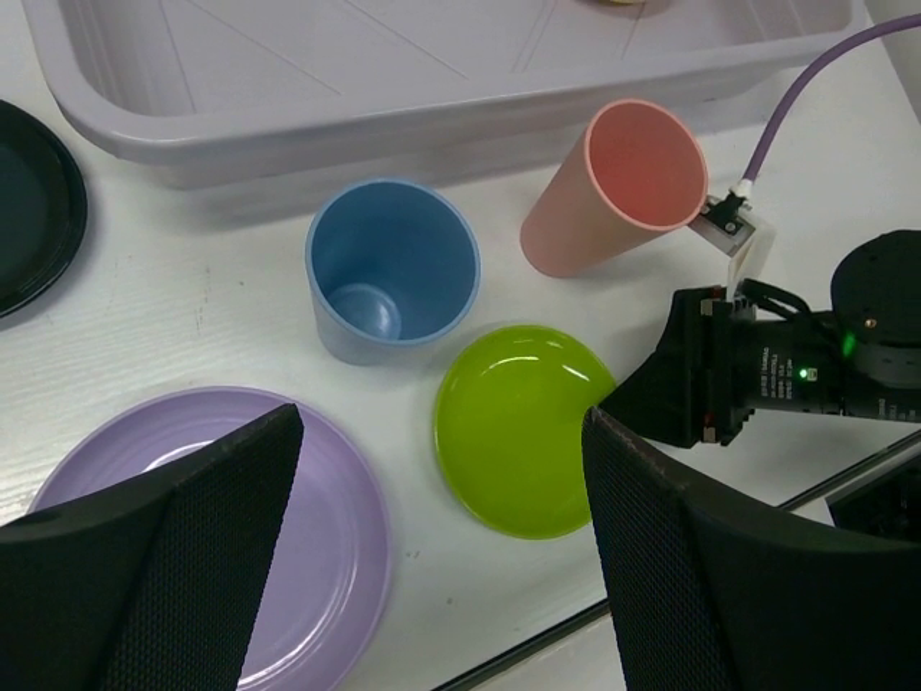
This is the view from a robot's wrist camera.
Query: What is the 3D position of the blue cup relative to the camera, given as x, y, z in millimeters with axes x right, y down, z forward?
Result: -43, -62, 353
